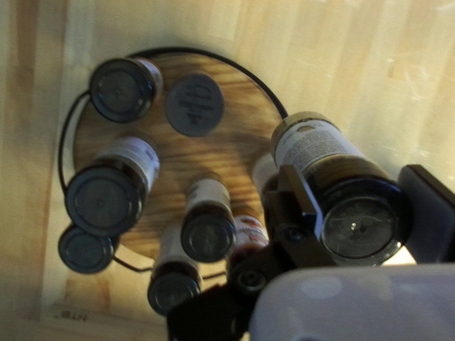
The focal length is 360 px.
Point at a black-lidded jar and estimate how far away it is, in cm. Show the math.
Pixel: (174, 285)
Edge pixels: (154, 266), (201, 278)
Apparent size = sqrt((201 - 154)^2 + (278 - 266)^2) = 49 px
True size ≈ 4.1 cm
Depth = focal length * true size / apparent size = 360 * 4.1 / 49 = 30.1 cm
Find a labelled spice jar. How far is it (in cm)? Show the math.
Pixel: (109, 188)
Edge pixels: (94, 161), (140, 213)
Apparent size = sqrt((140 - 94)^2 + (213 - 161)^2) = 69 px
True size ≈ 4.9 cm
Depth = focal length * true size / apparent size = 360 * 4.9 / 69 = 25.6 cm
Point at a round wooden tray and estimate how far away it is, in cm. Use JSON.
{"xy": [224, 152], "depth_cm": 37.2}
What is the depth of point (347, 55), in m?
0.373
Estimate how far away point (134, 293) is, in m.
0.446
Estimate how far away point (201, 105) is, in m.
0.247
